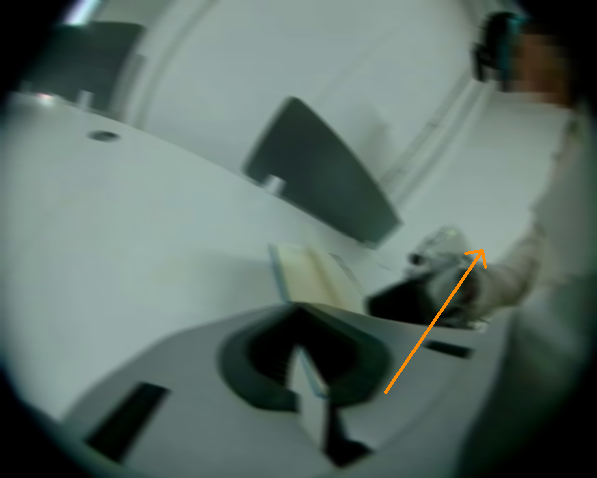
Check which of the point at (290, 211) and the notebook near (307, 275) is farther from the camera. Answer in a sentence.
When the point at (290, 211) and the notebook near (307, 275) are compared by camera distance, the farther is the point at (290, 211).
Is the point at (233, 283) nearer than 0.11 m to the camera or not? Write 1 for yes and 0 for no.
0
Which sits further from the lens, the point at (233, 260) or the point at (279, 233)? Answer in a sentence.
Of the point at (279, 233) and the point at (233, 260), the one farther from the camera is the point at (279, 233).
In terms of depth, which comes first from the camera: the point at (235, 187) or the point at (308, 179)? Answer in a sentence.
Between the point at (235, 187) and the point at (308, 179), the one more in the foreground is the point at (235, 187).
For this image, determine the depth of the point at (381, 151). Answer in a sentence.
The camera is separated from the point at (381, 151) by 0.543 m.
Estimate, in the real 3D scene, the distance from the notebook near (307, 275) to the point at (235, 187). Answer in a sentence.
The segment joining the notebook near (307, 275) and the point at (235, 187) has a length of 0.274 m.
